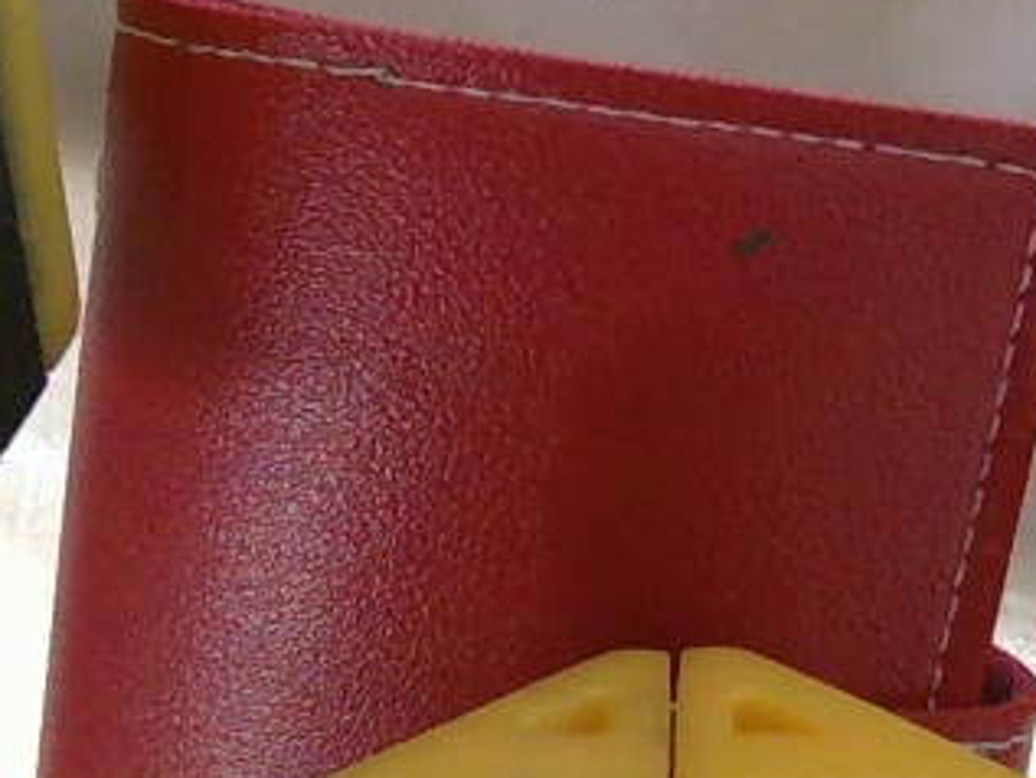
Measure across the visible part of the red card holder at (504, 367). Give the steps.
Real size ≈ 7.3 cm
Edge pixels: (70, 490), (1000, 582)
Apparent size = √((1000 − 70)² + (582 − 490)²) = 935 px
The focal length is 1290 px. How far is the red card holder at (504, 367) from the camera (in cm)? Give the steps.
Distance from the camera = focal length × real size ÷ apparent size = 1290 × 7.3 ÷ 935 = 10.1 cm
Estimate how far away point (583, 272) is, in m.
0.092
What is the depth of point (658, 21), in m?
0.108
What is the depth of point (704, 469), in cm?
9.5
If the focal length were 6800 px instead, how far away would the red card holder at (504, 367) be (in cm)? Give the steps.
Distance from the camera = focal length × real size ÷ apparent size = 6800 × 7.3 ÷ 935 = 53.1 cm
